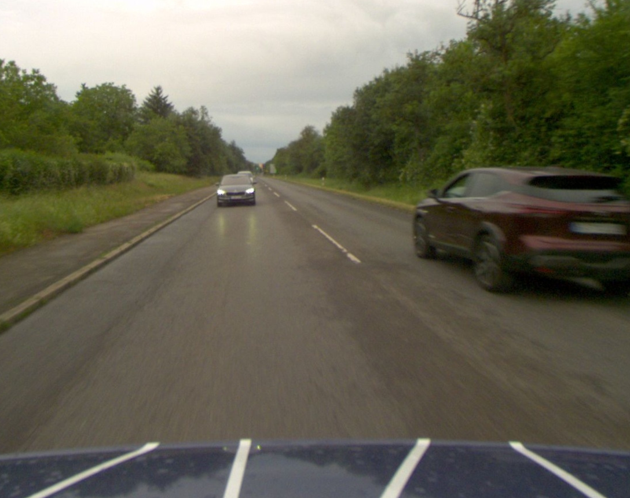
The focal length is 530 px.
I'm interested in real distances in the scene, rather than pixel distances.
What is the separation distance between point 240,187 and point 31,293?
16856 mm

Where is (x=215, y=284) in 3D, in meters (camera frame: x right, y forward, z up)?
(-1.55, 7.93, -0.50)

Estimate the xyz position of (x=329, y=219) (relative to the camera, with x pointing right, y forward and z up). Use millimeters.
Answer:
(326, 17711, 1060)

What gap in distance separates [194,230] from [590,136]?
42.5ft

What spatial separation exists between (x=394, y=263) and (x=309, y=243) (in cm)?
263

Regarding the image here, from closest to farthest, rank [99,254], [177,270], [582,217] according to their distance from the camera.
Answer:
[582,217]
[177,270]
[99,254]

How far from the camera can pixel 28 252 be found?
1005cm

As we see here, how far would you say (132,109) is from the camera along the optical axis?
73.7 meters

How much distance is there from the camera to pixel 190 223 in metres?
16.9

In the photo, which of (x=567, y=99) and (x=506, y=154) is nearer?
(x=567, y=99)

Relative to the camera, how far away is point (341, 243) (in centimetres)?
1172

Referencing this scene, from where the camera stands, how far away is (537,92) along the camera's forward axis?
19.8 m

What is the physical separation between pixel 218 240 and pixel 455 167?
17951mm

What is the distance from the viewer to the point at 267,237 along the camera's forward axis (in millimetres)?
12952

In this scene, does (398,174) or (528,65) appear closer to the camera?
(528,65)

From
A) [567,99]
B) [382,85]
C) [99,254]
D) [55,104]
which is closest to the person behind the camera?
[99,254]

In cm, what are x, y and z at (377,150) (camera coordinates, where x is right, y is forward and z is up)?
(423, 3882, 733)

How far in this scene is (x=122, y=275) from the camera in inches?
337

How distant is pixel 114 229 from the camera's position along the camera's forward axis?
47.3ft

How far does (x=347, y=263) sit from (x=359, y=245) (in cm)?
248

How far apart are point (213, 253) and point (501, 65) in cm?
1491

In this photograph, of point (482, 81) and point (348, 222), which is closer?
point (348, 222)

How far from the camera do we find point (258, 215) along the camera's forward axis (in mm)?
19098
